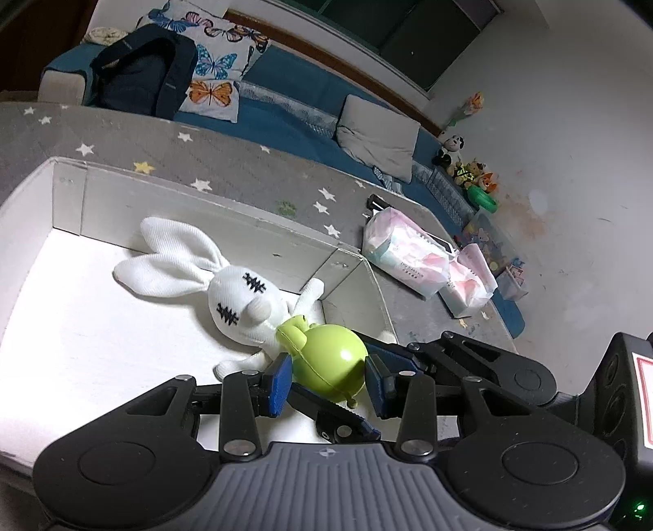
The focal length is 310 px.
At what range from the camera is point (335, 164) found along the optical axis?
4.884 ft

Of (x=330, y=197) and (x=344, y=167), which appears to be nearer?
(x=330, y=197)

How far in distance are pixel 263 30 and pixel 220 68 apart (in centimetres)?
71.0

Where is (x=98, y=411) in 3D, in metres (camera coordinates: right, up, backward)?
(-0.138, -0.074, -0.131)

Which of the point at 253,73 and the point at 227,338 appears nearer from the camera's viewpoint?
the point at 227,338

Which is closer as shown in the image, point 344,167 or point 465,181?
point 344,167

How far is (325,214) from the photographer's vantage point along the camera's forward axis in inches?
16.67

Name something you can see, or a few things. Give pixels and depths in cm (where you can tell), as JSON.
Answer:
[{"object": "white container", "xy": [69, 196]}, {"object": "green toy", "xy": [328, 364], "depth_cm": 15.7}, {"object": "white rabbit", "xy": [241, 300], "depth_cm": 19.2}]

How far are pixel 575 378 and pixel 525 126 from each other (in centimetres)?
186.1

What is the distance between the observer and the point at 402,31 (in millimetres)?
1913

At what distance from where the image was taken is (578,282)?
1479 millimetres

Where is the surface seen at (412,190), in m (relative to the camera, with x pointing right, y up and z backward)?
(0.573, 0.668, -1.960)

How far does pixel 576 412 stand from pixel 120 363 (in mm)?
275

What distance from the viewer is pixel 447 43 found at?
2044 mm

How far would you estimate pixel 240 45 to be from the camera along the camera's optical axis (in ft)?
3.44

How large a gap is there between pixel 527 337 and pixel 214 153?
2128mm

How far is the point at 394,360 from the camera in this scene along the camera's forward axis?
0.18m

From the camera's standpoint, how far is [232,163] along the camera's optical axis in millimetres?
375
